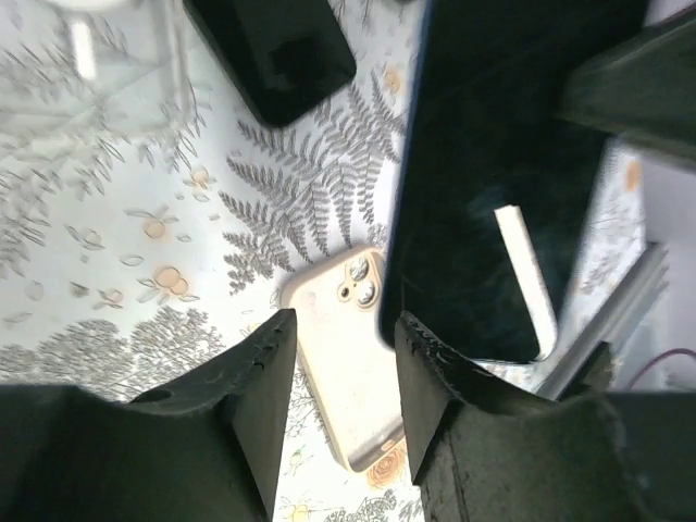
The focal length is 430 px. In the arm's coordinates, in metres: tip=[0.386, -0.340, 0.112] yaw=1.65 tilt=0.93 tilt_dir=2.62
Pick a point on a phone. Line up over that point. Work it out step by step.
Phone: at (346, 361)
Going straight down, the gripper lands at: (232, 278)
Offset right in the image ~ 0.078 m
Offset up in the image ~ -0.065 m
Image right, in the arm's axes = (cos(yaw), sin(yaw)) = (cos(1.65), sin(1.65)) = (-0.079, 0.997)
Image up, in the arm's axes = (-sin(yaw), cos(yaw)) = (-0.997, -0.079)
Move = offset right * image right + offset up * image up = 0.078 * (-0.079, 0.997) + (-0.065) * (-0.997, -0.079) = (0.059, 0.083) m
Target = tip + move = (0.386, -0.340) + (0.059, 0.083) = (0.445, -0.257) m
Length of the move = sqrt(0.059**2 + 0.083**2) = 0.102 m
Lined up to begin with (within 0.02 m)? 0.102 >= 0.02, so no
